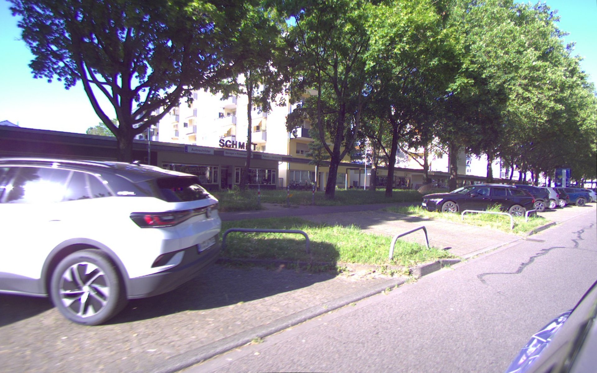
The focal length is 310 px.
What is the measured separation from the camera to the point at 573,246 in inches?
307

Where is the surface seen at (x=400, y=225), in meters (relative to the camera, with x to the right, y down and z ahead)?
(3.24, 1.27, 9.47)

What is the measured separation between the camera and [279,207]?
12603mm

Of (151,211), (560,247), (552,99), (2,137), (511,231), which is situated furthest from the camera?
(552,99)

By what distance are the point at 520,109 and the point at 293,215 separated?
22.6 m

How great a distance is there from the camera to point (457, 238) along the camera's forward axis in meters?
8.12

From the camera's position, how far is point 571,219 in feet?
46.7

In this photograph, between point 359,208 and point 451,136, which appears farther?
point 451,136

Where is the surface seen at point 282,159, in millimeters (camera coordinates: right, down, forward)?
(-1204, -2218, 30370)

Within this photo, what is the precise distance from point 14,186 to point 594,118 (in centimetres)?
4018

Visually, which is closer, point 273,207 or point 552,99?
point 273,207

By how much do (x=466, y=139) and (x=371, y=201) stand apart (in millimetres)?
6404

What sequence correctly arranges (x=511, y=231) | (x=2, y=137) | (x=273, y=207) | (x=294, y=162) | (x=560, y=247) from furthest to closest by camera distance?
(x=294, y=162)
(x=2, y=137)
(x=273, y=207)
(x=511, y=231)
(x=560, y=247)

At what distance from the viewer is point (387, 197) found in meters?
19.3

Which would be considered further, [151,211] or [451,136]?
[451,136]

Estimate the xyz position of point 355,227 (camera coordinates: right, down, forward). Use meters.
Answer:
(1.59, 1.10, 8.03)

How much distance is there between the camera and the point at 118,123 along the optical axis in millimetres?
11070

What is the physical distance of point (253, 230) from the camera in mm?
7651

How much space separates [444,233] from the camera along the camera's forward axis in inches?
349

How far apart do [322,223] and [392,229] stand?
1.98 metres

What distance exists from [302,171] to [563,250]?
1236 inches

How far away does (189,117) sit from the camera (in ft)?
177

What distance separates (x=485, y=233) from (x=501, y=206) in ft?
11.3
